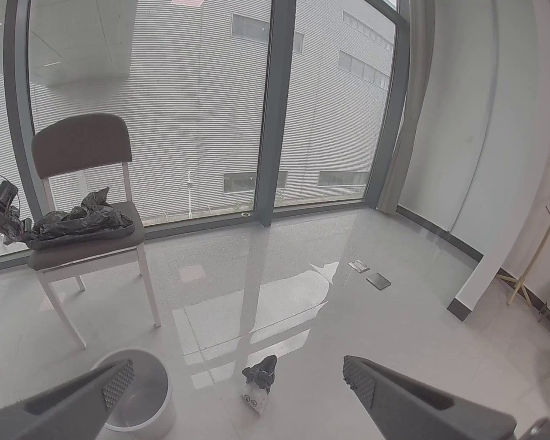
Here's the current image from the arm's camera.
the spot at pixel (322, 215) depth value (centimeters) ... 212.1
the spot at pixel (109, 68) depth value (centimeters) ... 86.8
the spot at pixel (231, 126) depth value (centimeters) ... 142.7
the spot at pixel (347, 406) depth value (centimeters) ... 61.5
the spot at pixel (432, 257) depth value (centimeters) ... 174.5
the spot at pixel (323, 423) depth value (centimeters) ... 55.2
